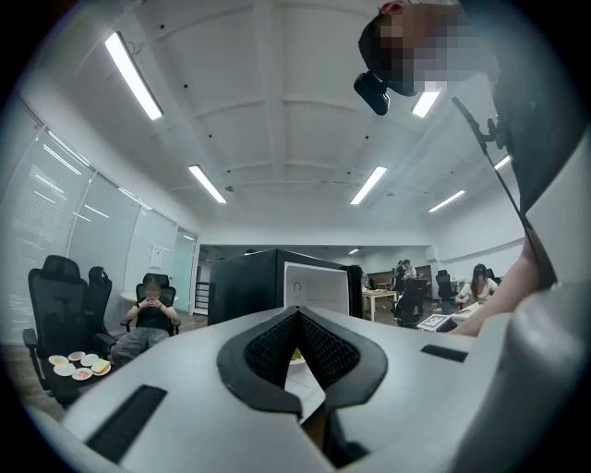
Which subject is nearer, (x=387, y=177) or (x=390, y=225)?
(x=387, y=177)

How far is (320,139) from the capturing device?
2400 millimetres

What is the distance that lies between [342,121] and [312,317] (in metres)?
2.96

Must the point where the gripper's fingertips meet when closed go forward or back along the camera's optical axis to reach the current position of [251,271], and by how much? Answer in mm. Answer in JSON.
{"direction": "forward", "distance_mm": 175}

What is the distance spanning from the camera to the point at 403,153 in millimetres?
2341

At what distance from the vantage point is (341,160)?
284.8 cm

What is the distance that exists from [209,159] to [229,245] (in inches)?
89.00

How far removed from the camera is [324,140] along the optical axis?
7.898 feet

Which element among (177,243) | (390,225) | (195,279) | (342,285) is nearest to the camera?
(342,285)

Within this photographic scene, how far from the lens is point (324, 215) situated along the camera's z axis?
12.855 ft

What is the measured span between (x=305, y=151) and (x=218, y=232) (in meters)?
3.13

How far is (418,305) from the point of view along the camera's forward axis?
79.44 inches

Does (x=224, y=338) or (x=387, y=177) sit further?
(x=387, y=177)

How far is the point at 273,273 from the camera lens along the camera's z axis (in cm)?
24.5

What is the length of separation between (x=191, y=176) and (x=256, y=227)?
213.1 cm

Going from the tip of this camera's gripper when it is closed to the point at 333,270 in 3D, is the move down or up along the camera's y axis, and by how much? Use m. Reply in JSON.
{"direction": "down", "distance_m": 0.048}

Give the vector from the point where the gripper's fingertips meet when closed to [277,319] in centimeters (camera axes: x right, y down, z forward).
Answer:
(-2.0, 0.2, -2.1)

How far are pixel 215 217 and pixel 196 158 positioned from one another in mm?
1829

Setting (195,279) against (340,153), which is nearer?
(340,153)

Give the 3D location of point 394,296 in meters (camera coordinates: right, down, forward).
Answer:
(2.475, 1.415, 2.931)

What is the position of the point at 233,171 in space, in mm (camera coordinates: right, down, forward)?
(-1559, -1705, 3124)

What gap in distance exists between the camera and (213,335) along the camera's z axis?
0.206ft

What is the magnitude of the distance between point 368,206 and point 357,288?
439.8cm

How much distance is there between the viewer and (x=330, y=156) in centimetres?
277.5

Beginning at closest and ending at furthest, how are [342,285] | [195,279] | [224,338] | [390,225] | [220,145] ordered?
1. [224,338]
2. [342,285]
3. [220,145]
4. [195,279]
5. [390,225]

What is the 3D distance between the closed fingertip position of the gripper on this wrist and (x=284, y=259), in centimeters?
16.0

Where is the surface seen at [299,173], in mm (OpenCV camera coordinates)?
(100, -1666, 3311)
